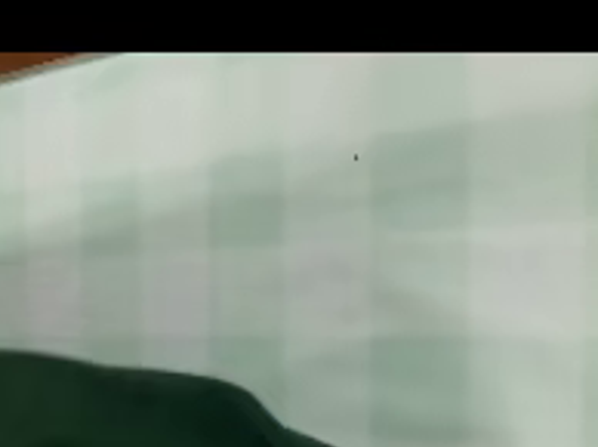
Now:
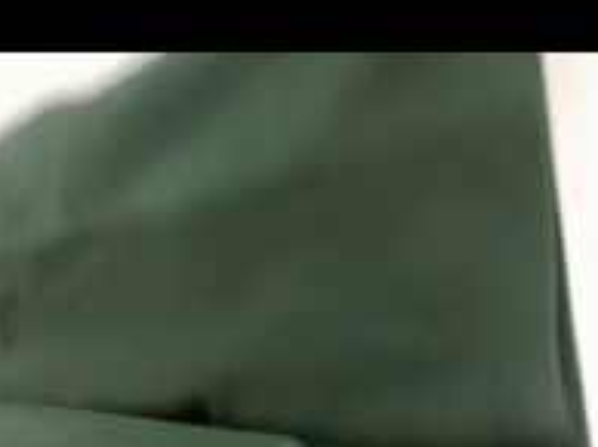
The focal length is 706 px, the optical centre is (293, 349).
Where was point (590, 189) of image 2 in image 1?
out of view
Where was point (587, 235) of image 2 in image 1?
out of view
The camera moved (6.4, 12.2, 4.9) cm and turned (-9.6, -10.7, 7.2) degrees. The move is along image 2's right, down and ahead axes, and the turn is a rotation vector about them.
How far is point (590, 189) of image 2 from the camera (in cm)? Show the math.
In image 1: out of view, so can't triangulate
Estimated depth ≈ 20.1 cm
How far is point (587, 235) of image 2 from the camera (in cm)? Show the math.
In image 1: out of view, so can't triangulate
Estimated depth ≈ 20.4 cm
